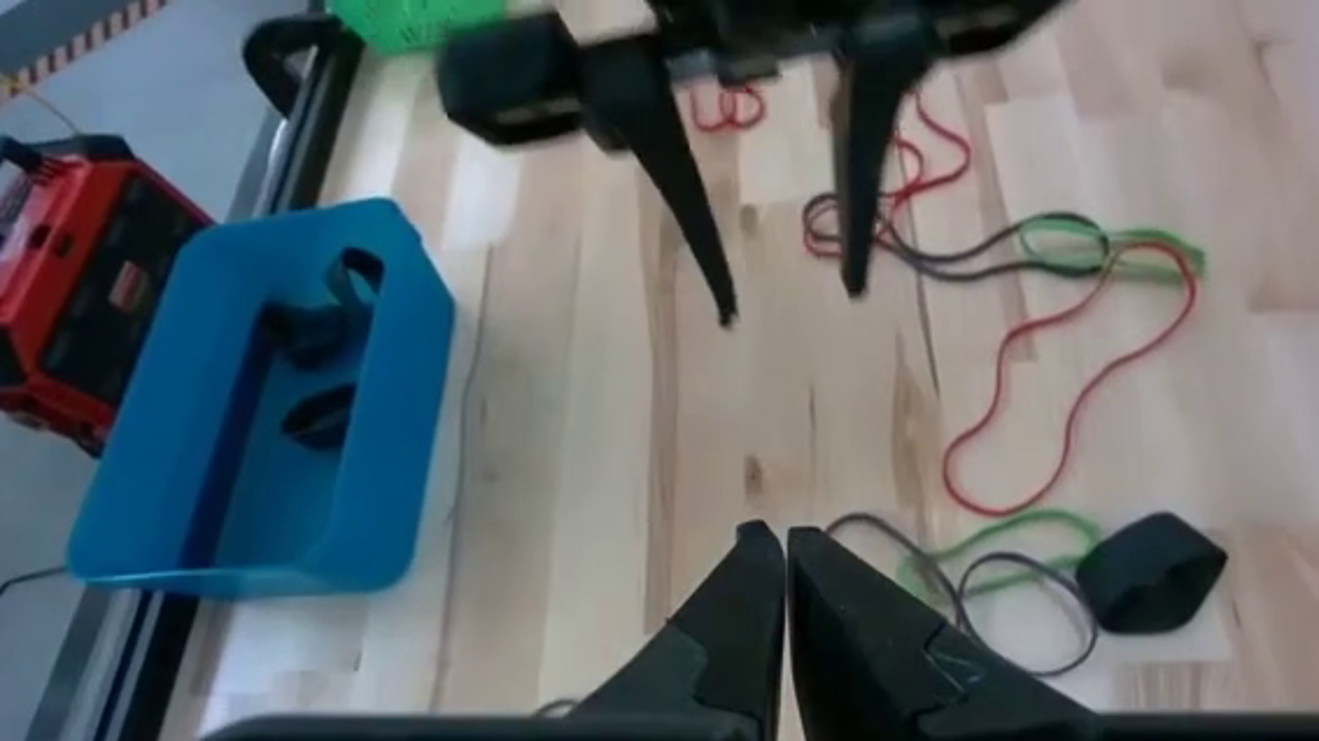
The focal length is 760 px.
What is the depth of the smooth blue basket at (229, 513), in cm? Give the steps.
True span: about 13.8 cm
Edge pixels: (137, 372), (434, 428)
Apparent span = sqrt((434 - 137)^2 + (428 - 372)^2) = 302 px
Depth = focal length * true span / apparent span = 760 * 13.8 / 302 = 34.7 cm
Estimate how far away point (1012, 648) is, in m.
0.28
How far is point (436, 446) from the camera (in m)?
0.38
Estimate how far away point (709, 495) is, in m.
0.33
